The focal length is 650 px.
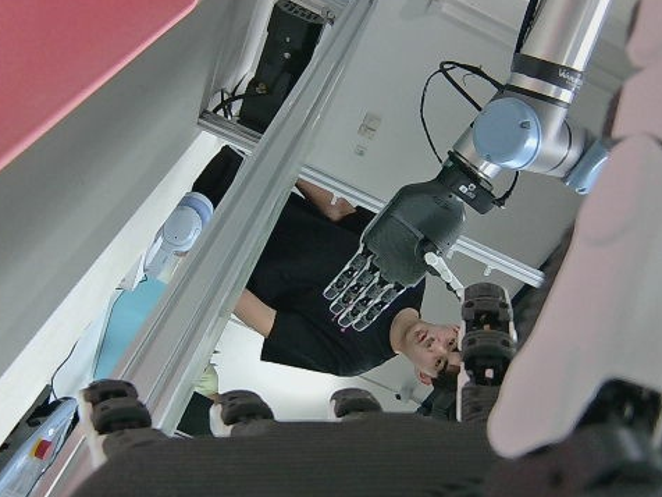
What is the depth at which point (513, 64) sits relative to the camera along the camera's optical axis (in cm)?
77.6

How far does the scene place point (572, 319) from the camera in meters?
0.08

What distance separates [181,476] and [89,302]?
3.241 ft

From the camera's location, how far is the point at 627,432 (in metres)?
0.07

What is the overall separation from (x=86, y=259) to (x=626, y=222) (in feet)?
2.88

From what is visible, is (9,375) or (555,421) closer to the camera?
(555,421)

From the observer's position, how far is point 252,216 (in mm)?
568

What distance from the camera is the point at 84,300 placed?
963 millimetres

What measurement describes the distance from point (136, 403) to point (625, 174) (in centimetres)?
16.1

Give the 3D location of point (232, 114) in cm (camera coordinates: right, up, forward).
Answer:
(-20.2, 27.5, 132.9)

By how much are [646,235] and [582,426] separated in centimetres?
2.4

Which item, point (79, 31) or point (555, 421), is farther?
point (79, 31)

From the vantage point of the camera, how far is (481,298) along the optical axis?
239 mm

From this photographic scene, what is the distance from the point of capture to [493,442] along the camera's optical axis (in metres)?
0.09

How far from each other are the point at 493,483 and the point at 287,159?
59.1 centimetres

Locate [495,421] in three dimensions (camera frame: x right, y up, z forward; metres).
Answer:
(0.022, -0.023, 0.086)

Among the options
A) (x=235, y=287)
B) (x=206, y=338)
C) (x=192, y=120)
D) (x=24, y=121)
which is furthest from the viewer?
(x=192, y=120)

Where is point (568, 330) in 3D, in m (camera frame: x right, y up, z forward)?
(0.029, -0.010, 0.080)

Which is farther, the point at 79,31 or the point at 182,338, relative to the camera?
the point at 182,338

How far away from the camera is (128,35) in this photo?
0.38m

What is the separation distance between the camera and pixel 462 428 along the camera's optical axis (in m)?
0.10

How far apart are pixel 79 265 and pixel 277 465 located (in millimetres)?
836

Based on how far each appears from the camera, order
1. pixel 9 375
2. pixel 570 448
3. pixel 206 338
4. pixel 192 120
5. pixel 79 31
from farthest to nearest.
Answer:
pixel 192 120 → pixel 9 375 → pixel 206 338 → pixel 79 31 → pixel 570 448
